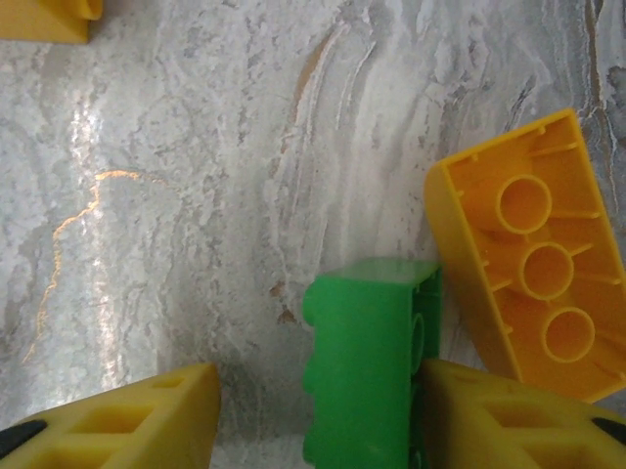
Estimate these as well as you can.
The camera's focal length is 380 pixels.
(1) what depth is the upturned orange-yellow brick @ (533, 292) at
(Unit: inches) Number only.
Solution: 3.3
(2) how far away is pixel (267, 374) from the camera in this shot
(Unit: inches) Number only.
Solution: 4.0
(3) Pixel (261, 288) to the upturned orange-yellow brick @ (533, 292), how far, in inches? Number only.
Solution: 2.5
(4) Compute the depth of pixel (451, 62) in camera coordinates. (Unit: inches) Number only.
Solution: 3.9
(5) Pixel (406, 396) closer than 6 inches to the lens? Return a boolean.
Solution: true
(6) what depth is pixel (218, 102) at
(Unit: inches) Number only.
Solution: 3.7
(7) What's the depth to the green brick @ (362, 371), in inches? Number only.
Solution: 3.2
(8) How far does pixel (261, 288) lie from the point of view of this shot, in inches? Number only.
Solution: 3.9
